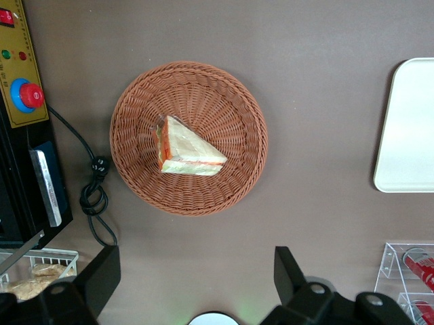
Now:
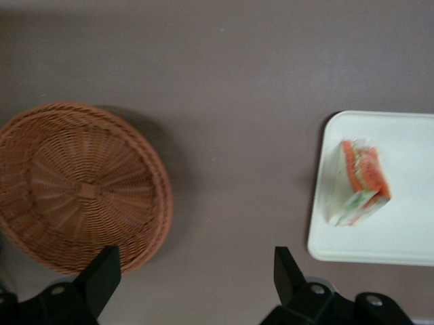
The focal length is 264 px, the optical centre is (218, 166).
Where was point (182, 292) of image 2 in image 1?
[262, 229]
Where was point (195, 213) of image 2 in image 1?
[277, 157]
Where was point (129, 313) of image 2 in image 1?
[216, 250]
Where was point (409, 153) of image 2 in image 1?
out of view
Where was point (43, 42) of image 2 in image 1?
[152, 13]
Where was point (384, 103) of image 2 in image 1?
out of view
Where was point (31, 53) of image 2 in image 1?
[141, 22]
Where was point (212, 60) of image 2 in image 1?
[298, 20]
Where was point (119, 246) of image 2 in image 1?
[213, 188]
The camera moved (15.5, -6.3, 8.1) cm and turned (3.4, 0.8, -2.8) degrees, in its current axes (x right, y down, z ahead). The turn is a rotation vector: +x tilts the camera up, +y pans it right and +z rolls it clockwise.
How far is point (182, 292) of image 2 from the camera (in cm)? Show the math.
Same point in image 1: (262, 229)
Lens distortion: small
With the camera's turn undone = (262, 229) rotated by (-3.4, -0.8, 2.8) degrees = (255, 248)
Parallax in x = 255 - 182 = 73 px
Pixels from centre = 255 - 218 = 37 px
Depth = (focal length * move right - pixels from centre * move ahead) / parallax = (264 * 15.5 - 37 * 8.1) / 73 = (4092 - 299.7) / 73 = 3792.3 / 73 = 51.9 cm
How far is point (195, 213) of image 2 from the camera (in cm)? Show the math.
Same point in image 1: (277, 157)
Lens distortion: small
With the camera's turn undone = (277, 157) rotated by (-3.4, -0.8, 2.8) degrees = (273, 175)
Parallax in x = 273 - 195 = 78 px
Pixels from centre = 273 - 218 = 55 px
Depth = (focal length * move right - pixels from centre * move ahead) / parallax = (264 * 15.5 - 55 * 8.1) / 78 = (4092 - 445.5) / 78 = 3646.5 / 78 = 46.8 cm
